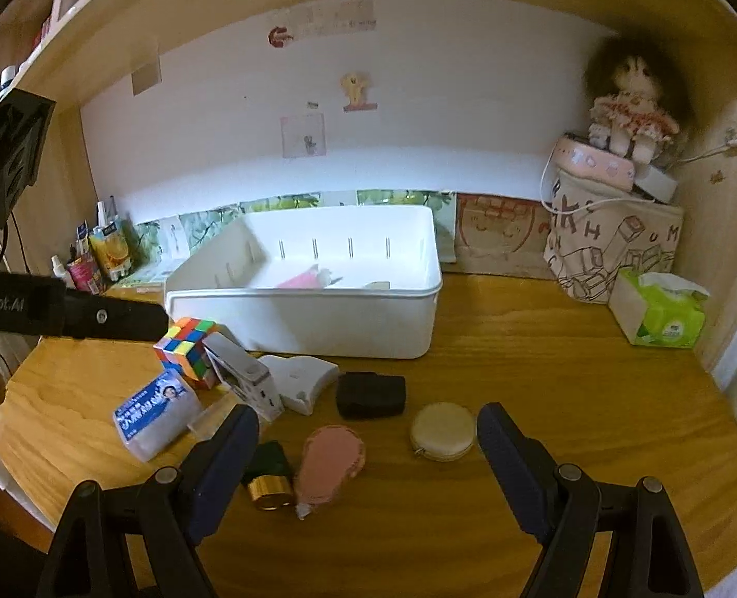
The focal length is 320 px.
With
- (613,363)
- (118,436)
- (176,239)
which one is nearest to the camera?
(118,436)

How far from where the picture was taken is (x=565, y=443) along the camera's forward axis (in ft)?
0.704

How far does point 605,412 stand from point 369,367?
24.6 cm

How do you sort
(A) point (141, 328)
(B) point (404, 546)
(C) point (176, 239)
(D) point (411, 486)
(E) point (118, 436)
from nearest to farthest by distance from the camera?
(A) point (141, 328) < (B) point (404, 546) < (D) point (411, 486) < (E) point (118, 436) < (C) point (176, 239)

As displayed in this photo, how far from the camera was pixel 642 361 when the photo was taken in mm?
276

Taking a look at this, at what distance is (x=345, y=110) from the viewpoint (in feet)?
1.386

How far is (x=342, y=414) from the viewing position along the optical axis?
256 mm

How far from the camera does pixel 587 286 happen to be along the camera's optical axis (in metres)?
0.364

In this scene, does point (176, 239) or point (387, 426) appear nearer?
point (387, 426)

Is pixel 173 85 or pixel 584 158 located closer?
pixel 584 158

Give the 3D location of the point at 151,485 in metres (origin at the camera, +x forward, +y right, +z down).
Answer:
(0.059, -0.057, 0.048)

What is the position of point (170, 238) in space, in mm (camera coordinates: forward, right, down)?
(582, -421, -135)

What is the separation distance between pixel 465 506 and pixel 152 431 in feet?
0.876

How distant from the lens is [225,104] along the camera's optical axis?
426 mm

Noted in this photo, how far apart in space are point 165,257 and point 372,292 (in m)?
0.575

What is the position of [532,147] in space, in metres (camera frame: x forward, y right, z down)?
(0.407, 0.250, -0.238)

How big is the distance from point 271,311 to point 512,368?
24.5 centimetres

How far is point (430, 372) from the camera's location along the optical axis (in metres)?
0.301

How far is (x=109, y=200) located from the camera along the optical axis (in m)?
0.533

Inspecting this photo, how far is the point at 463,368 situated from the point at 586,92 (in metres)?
0.470

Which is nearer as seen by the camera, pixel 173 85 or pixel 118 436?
pixel 118 436

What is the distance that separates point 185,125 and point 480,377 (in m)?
0.611

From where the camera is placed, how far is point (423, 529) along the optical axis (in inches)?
6.88
